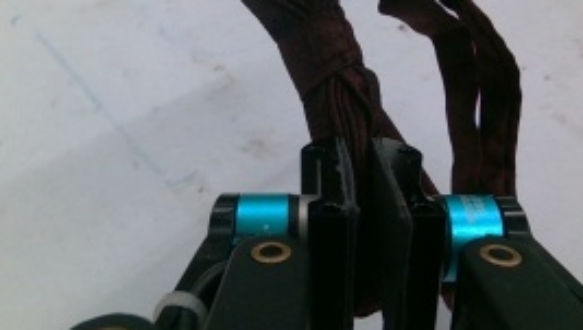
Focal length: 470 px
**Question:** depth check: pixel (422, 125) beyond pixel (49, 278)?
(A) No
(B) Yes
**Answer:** (B)

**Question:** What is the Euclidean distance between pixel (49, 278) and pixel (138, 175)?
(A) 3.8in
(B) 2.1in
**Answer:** (B)

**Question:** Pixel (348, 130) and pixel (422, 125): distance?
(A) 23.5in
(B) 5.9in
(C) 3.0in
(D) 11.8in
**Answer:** (B)

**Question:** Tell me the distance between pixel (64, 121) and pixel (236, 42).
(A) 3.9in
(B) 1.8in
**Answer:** (A)

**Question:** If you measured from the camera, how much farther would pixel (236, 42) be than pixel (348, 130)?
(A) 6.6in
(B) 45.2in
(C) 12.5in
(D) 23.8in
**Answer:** (A)

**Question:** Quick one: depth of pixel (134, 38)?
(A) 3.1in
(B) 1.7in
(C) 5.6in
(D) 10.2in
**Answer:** (D)

